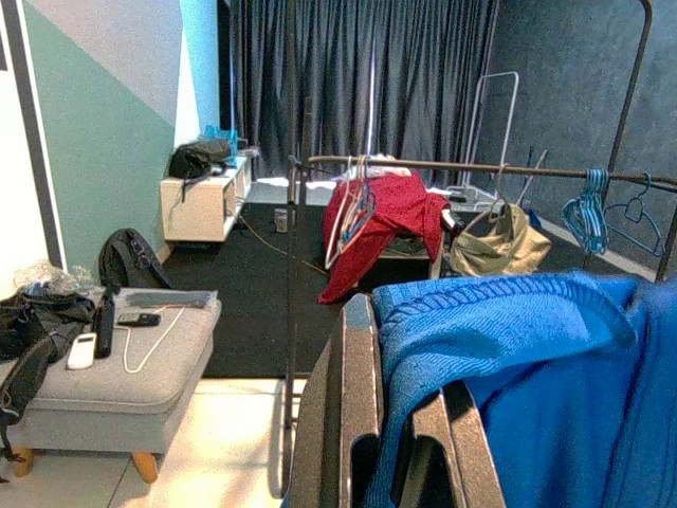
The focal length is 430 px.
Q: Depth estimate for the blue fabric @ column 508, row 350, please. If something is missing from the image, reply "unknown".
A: 7.7 centimetres
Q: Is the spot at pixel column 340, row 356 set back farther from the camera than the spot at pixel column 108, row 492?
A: no
